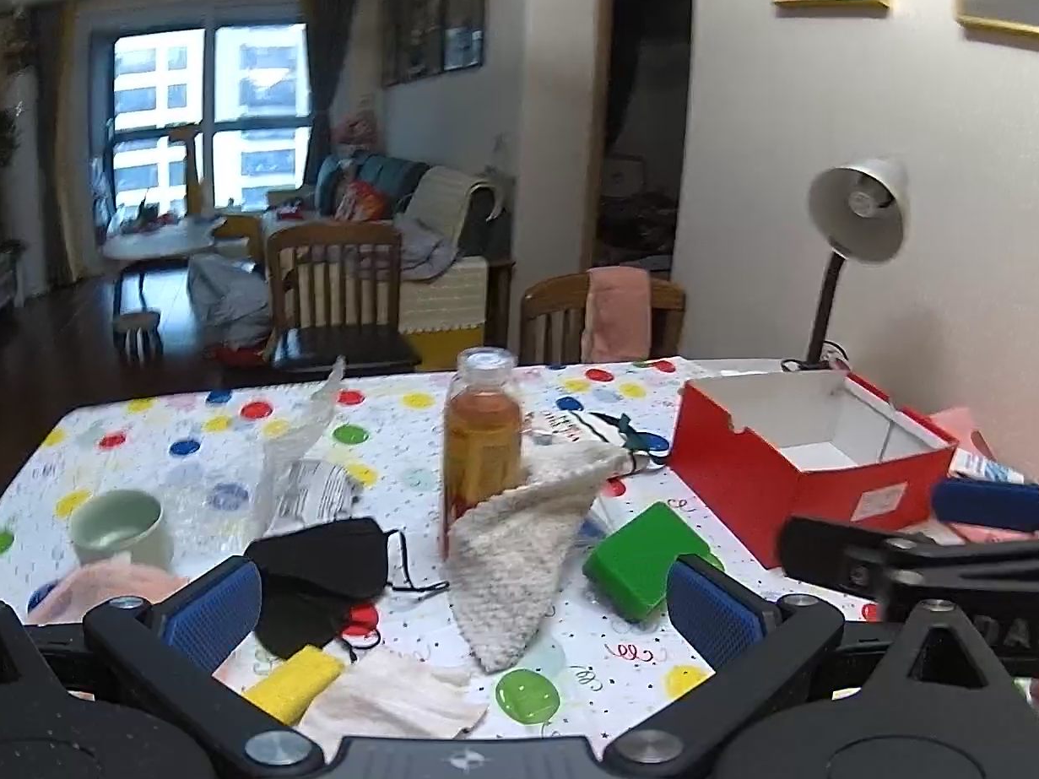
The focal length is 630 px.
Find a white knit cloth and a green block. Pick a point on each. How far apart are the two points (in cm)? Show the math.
White knit cloth: at (505, 550), depth: about 47.5 cm
Green block: at (632, 562), depth: about 47.8 cm
Offset in the image plane: about 10.2 cm
Depth offset = 47.8 - 47.5 = 0.3 cm
Straight-line distance = sqrt(offset in the image plane^2 + depth offset^2) = sqrt(10.2^2 + 0.3^2) = 10.2 cm
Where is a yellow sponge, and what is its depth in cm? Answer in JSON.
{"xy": [294, 684], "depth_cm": 37.8}
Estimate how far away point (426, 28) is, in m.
3.011
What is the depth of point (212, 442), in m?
0.700
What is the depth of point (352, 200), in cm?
358.7
